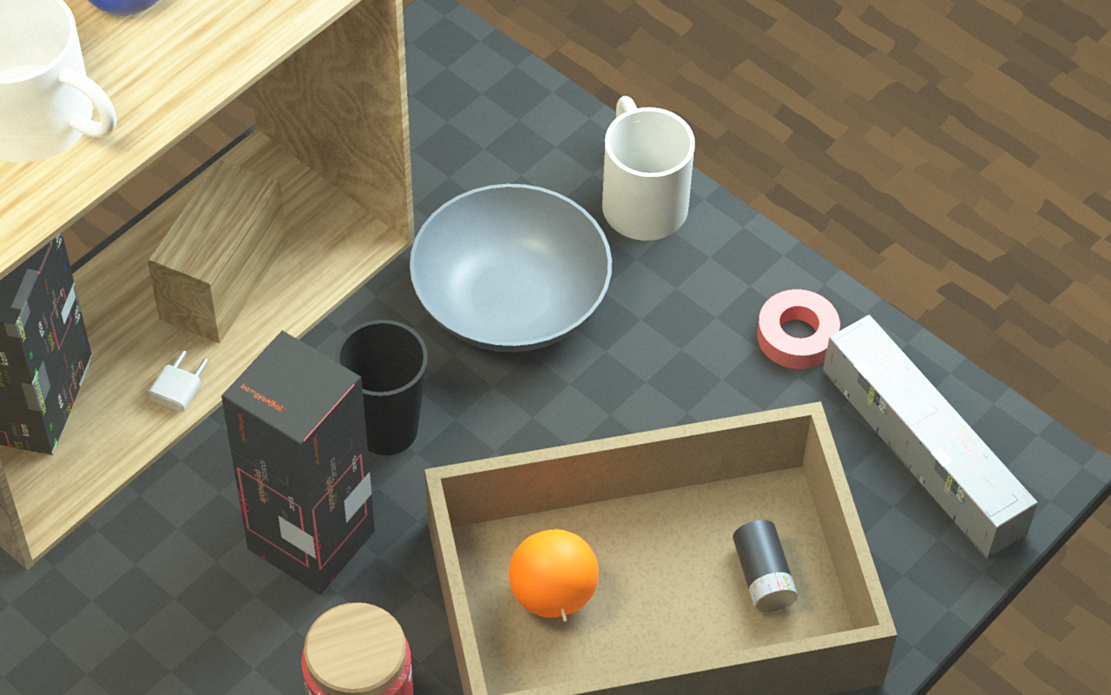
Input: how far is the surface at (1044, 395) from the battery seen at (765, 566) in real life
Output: about 1.05 m
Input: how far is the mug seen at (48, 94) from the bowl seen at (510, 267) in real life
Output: about 0.50 m
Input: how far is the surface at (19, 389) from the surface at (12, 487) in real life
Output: about 0.09 m
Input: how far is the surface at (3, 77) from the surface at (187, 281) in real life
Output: about 0.27 m
